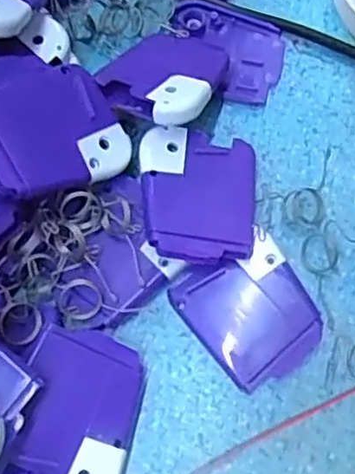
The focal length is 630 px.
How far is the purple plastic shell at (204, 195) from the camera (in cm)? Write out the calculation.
Edge pixels: (197, 131), (197, 262)
Actual span ≈ 5.8 cm
Apparent span = 262 - 131 = 131 px
Distance = focal length * actual span / apparent span = 630 * 5.8 / 131 = 27.9 cm
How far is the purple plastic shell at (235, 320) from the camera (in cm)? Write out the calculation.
Edge pixels: (206, 266), (278, 377)
Actual span ≈ 5.7 cm
Apparent span = sqrt((278 - 206)^2 + (377 - 266)^2) = 132 px
Distance = focal length * actual span / apparent span = 630 * 5.7 / 132 = 27.2 cm
